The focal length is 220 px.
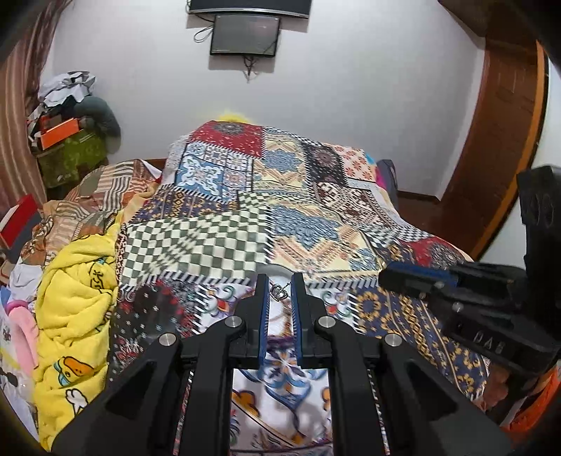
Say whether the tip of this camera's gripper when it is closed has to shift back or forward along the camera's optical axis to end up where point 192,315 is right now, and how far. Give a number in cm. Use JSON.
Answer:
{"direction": "forward", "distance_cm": 9.3}

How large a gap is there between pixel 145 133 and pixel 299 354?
1663 mm

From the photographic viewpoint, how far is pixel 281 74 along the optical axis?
1122 mm

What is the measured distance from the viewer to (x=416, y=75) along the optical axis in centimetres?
111.2

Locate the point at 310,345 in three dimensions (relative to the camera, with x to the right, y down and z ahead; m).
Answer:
(0.011, 0.043, 0.069)

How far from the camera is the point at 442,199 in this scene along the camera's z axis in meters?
1.786

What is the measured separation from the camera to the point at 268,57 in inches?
39.47

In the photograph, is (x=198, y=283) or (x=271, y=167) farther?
(x=271, y=167)

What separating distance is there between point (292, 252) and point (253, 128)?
1.919ft

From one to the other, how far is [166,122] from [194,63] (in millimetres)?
452

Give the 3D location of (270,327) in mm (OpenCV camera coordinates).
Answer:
(-11, 108, 210)

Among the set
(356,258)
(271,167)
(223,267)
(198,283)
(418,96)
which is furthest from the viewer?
(418,96)

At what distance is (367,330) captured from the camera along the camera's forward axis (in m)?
0.241

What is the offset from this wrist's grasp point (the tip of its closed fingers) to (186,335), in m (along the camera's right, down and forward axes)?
(-0.107, 0.089, 0.074)

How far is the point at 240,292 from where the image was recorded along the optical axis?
25.0cm

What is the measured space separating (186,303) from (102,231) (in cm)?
53.6

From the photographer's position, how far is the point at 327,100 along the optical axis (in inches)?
49.66

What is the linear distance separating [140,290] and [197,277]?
0.294ft

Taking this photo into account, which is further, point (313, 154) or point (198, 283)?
point (313, 154)

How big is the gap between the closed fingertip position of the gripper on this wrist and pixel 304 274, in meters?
0.164

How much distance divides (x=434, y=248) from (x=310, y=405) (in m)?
0.365

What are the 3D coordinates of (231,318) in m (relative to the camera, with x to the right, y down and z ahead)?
(-0.020, 0.037, 0.080)

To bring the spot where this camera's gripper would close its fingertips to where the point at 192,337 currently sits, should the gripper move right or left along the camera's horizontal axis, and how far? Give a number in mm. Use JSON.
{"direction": "left", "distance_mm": 34}

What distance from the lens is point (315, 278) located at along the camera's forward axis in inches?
11.21

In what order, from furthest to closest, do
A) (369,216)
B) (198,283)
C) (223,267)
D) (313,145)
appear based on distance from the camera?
(313,145), (369,216), (223,267), (198,283)

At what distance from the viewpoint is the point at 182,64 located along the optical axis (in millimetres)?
968

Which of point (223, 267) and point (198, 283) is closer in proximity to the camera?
point (198, 283)
